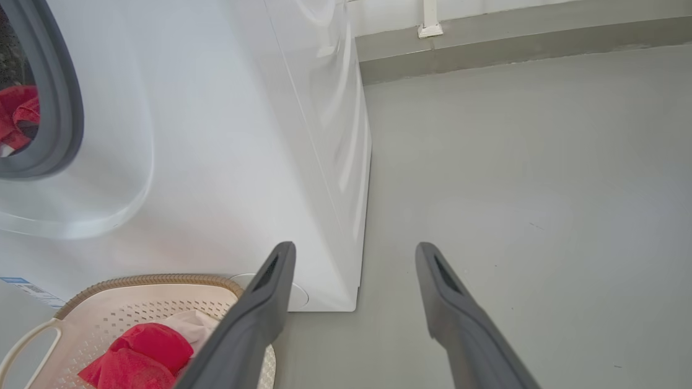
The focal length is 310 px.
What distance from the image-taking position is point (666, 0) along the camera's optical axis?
0.84 meters

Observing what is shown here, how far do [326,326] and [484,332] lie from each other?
407mm

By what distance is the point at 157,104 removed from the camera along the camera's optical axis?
20.9 cm

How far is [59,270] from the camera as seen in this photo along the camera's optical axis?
0.42 m

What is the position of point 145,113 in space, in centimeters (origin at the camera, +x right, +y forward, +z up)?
(-14.7, 22.1, 6.0)

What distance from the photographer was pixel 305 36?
0.913 ft

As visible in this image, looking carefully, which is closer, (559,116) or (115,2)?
(115,2)

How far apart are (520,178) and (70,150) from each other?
645 millimetres

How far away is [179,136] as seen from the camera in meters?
0.23

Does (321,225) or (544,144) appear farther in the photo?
(544,144)

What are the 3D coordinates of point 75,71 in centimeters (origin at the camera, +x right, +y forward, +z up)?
(-19.9, 21.8, 9.1)

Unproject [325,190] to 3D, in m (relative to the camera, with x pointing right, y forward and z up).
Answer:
(-0.021, 0.313, 0.004)

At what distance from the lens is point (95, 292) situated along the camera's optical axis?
0.40 meters

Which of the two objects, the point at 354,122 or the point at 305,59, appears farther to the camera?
the point at 354,122

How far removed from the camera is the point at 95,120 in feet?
0.81

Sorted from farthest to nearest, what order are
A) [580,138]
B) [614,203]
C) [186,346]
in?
1. [580,138]
2. [614,203]
3. [186,346]

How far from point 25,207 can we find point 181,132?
0.29m

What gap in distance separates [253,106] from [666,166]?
685 mm

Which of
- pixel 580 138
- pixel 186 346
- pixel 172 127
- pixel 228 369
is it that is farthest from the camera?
pixel 580 138

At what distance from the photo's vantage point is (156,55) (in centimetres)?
18.5

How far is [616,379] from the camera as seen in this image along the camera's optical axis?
12.59 inches

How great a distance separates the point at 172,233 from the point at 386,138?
54.2 cm

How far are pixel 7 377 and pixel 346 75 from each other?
0.58 metres
